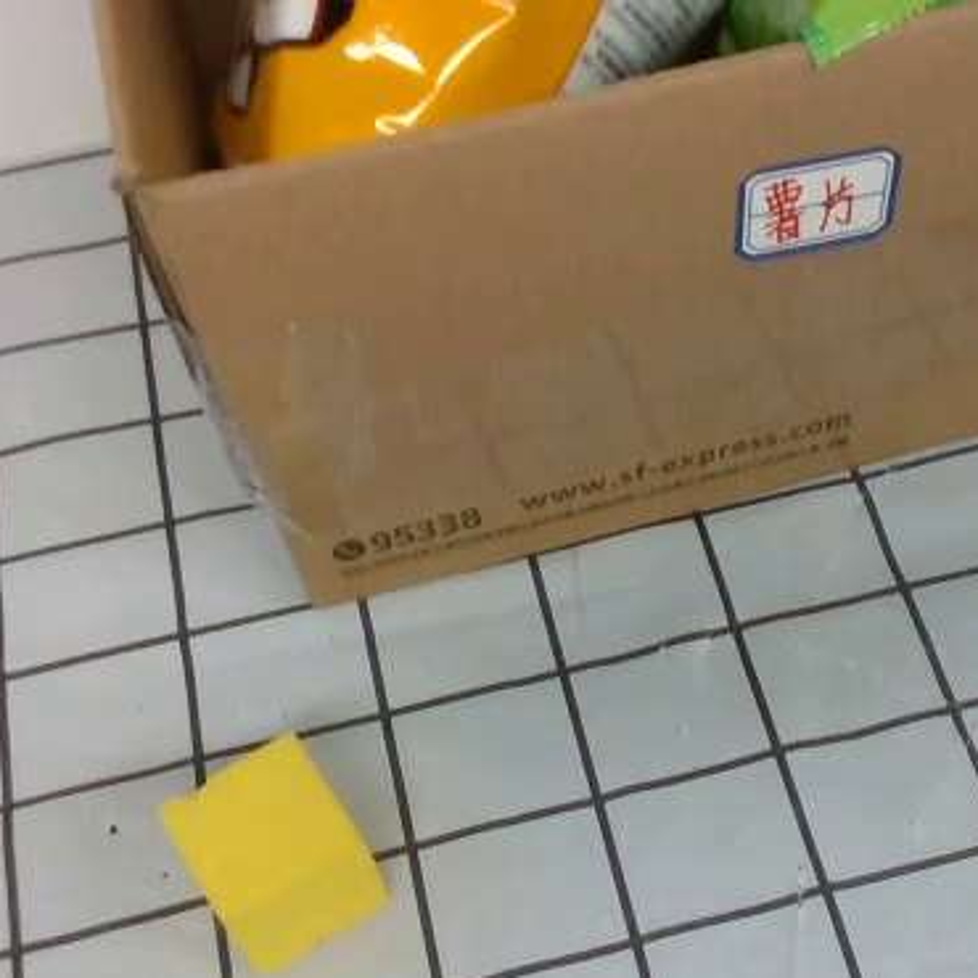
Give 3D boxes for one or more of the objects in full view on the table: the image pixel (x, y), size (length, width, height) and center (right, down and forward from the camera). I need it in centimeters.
- yellow cube: [268, 844], [3.8, 3.6, 3.7], [-4.9, 9.2, 39.1] cm

